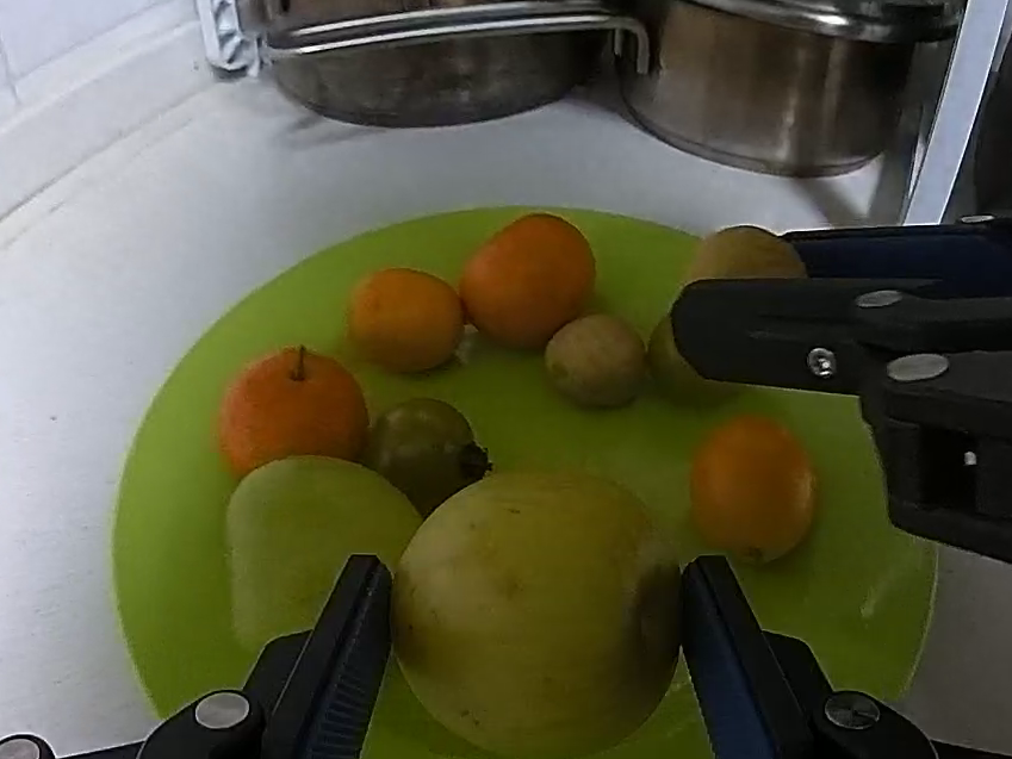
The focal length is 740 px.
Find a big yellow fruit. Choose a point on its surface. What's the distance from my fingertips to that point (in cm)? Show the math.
Where the fingertips would meet: at (534, 576), depth ≈ 13.1 cm
Big yellow fruit: at (533, 595), depth ≈ 9.8 cm
Ahead = object depth − fingertip depth = 9.8 − 13.1 = -3.3 cm
Right of the fingertips ≈ 0.0 cm
Down from the fingertips ≈ -0.6 cm
Total distance = √(ahead² + right² + down²) = √((-3.3)² + 0.0² + (-0.6)²) = 3.4 cm
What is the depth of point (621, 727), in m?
0.103
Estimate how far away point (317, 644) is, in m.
0.087
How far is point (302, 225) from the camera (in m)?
0.293
